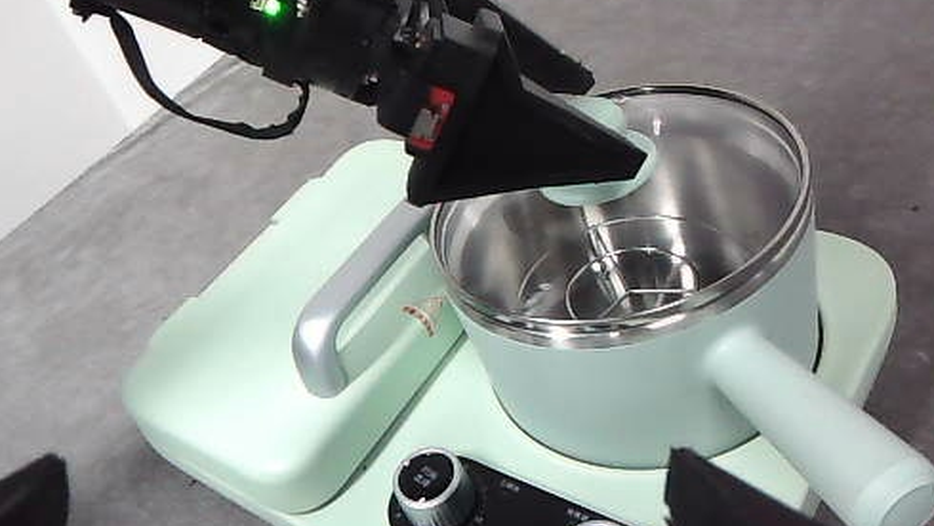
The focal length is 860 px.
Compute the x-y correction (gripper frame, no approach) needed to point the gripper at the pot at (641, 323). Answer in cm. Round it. right by 10cm, then down by 6cm
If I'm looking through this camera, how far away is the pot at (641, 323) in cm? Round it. about 31cm
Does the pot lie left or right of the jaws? right
